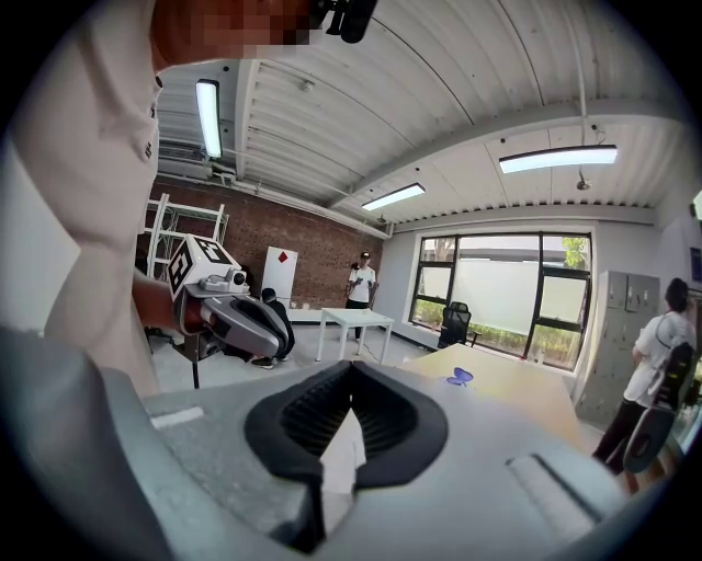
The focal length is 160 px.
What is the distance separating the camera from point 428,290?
402.5 cm

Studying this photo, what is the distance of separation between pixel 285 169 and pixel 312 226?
1.46m

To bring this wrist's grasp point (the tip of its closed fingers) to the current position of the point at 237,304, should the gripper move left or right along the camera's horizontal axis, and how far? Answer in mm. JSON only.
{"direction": "left", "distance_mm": 145}

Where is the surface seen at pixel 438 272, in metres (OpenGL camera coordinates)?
(2.133, 0.197, -3.846)

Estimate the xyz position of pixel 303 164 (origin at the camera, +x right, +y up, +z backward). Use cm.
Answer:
(-84.4, 198.5, -244.7)

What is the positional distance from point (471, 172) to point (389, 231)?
284.9 centimetres

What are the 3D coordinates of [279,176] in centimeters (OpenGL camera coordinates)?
(-147.7, 208.7, -286.3)

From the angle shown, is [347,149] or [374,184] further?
[374,184]

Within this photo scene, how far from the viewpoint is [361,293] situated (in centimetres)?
310.4

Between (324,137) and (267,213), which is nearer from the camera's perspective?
(324,137)

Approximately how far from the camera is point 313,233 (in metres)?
3.79

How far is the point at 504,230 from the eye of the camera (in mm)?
2525

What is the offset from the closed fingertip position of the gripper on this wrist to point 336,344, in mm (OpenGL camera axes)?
(-304, -1186, -2940)

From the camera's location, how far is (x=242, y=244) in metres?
2.97

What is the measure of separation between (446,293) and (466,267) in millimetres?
744

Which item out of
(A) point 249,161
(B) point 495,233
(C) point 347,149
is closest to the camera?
(C) point 347,149

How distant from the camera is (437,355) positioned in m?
1.14

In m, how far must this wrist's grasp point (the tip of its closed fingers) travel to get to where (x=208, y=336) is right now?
0.20

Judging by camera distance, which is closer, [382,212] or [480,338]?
[480,338]

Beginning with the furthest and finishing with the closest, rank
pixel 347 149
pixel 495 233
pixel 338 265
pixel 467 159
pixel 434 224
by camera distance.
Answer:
pixel 338 265 → pixel 434 224 → pixel 495 233 → pixel 347 149 → pixel 467 159

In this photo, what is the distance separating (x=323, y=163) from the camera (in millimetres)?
2381

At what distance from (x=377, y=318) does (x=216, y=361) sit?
2203 mm

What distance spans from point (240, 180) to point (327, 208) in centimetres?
203.3

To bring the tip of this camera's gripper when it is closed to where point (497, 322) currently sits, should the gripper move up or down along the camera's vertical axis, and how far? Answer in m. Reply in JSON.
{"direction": "down", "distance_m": 0.788}

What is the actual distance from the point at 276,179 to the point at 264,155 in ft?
2.57

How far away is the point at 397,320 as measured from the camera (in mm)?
4271

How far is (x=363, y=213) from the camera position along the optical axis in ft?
13.81
